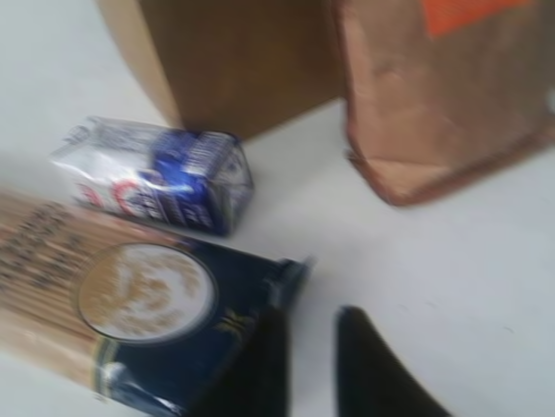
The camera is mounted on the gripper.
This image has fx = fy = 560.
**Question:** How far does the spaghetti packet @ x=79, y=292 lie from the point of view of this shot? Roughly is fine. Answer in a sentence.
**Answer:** The distance from the camera to the spaghetti packet @ x=79, y=292 comes out to 27 centimetres.

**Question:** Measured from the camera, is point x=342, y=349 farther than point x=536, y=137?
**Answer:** no

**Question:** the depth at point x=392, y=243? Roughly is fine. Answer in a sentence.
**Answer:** Measured from the camera, point x=392, y=243 is 29 centimetres away.

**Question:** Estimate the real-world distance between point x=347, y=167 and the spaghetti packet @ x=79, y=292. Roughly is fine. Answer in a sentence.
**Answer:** From point x=347, y=167 to the spaghetti packet @ x=79, y=292 it is 17 centimetres.

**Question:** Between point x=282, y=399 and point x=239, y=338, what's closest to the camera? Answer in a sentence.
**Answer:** Looking at point x=282, y=399 and point x=239, y=338, the camera sits closer to point x=282, y=399.

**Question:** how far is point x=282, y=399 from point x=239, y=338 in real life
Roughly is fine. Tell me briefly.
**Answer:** Straight-line distance, point x=239, y=338 to point x=282, y=399: 14 centimetres.

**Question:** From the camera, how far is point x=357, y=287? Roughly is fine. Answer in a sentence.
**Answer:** The distance from the camera to point x=357, y=287 comes out to 28 centimetres.

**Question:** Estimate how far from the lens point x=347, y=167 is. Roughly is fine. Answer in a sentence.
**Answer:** Measured from the camera, point x=347, y=167 is 34 centimetres away.

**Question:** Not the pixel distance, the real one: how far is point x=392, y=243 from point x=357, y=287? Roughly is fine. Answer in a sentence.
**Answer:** The segment joining point x=392, y=243 and point x=357, y=287 has a length of 3 centimetres.

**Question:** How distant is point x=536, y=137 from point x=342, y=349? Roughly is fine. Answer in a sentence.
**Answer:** Measured in 3D, the distance from point x=342, y=349 to point x=536, y=137 is 24 centimetres.

